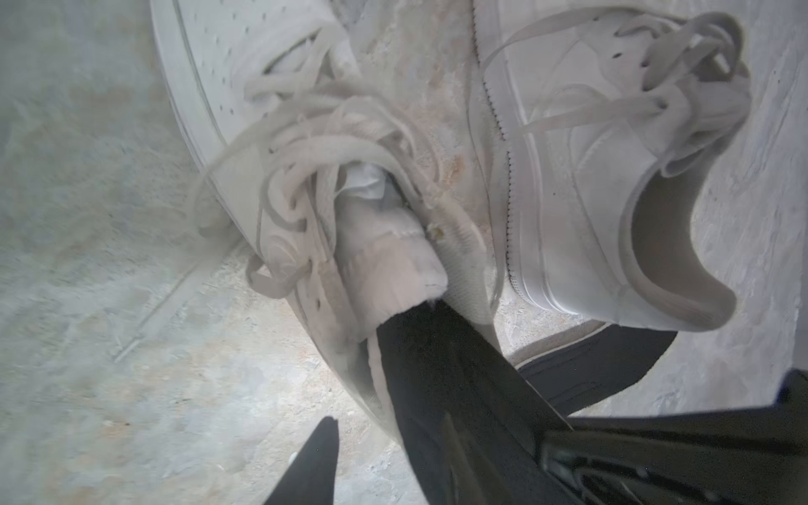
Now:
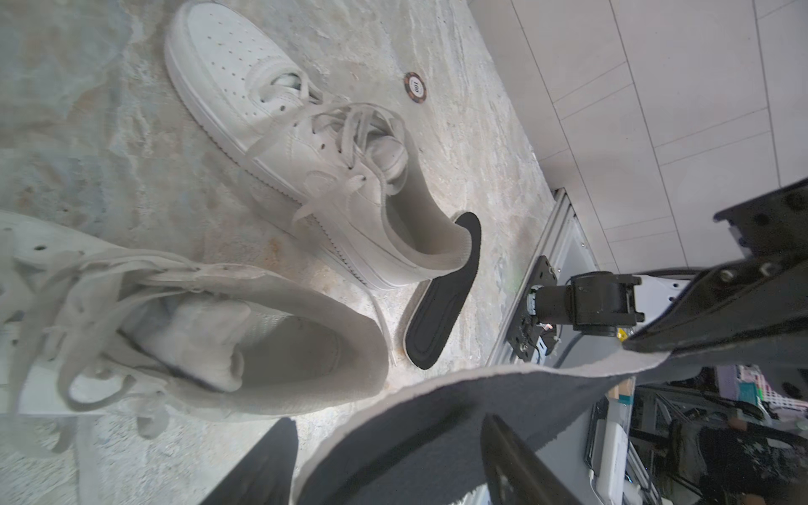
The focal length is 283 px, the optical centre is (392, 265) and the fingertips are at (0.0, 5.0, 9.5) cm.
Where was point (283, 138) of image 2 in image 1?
[568, 30]
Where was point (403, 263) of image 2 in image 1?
[608, 271]
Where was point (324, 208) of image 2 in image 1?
[543, 146]
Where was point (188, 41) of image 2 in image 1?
out of view
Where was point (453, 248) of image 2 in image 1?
[700, 297]
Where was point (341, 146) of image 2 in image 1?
[652, 58]
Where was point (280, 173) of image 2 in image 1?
[521, 84]
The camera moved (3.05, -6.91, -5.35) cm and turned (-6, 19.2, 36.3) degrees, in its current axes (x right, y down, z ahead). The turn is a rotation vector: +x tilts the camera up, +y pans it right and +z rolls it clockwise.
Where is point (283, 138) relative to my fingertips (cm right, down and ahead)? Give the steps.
Same point in image 1: (568, 30)
Lens distortion: small
Corrected for the turn = (568, 30) rotated by (6, -19.2, -36.3) degrees = (292, -43)
Shift in y = -43 - 138 = -181 px
Pixels from centre = -43 - 265 = -308 px
Depth = (focal length · move down - pixels from centre · move ahead) / shift = (283 · (-6.91) - (-308) · (-5.35)) / (-181) = (-1955.53 - 1647.8) / (-181) = -3603.33 / (-181) = 19.9 cm
Right of the camera ≈ -7.7 cm
Down from the camera ≈ -8.4 cm
Offset = (right, down, depth) - fingertips = (-7.7, -8.4, 19.9) - (0.0, 5.0, 9.5) = (-7.7, -13.4, 10.4) cm
Would the fingertips close on that exact spot? no
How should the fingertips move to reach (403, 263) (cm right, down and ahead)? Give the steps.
Same point in image 1: (608, 271)
Lens distortion: small
Corrected for the turn = (608, 271) rotated by (6, -19.2, -36.3) degrees = (453, 159)
Shift in y = 159 - 263 = -104 px
Pixels from centre = 159 - 265 = -106 px
Depth = (focal length · move down - pixels from centre · move ahead) / shift = (283 · (-6.91) - (-106) · (-5.35)) / (-104) = (-1955.53 - 567.1) / (-104) = -2522.63 / (-104) = 24.3 cm
Right of the camera = (x - centre x) · depth / focal length = (403 - 392) · 24.3 / 283 = 0.9 cm
Down from the camera = (y - centre y) · depth / focal length = (263 - 265) · 24.3 / 283 = -0.2 cm
Offset = (right, down, depth) - fingertips = (0.9, -0.2, 24.3) - (0.0, 5.0, 9.5) = (0.9, -5.2, 14.8) cm
Would the fingertips close on that exact spot? no
